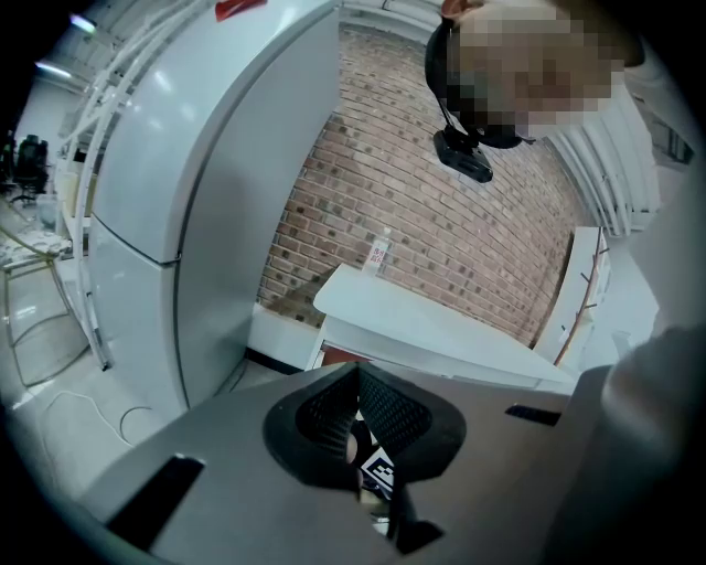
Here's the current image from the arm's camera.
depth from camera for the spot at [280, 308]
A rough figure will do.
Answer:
Approximately 84 cm
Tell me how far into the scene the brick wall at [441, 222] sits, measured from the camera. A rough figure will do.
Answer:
Approximately 78 cm
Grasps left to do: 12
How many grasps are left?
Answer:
12 grasps
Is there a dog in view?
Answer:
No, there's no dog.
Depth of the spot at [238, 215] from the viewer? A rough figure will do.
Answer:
Approximately 39 cm
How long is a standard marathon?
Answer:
A standard marathon is about 42.2 kilometres long.
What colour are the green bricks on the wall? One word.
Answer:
Brown
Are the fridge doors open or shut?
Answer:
The fridge doors are shut.
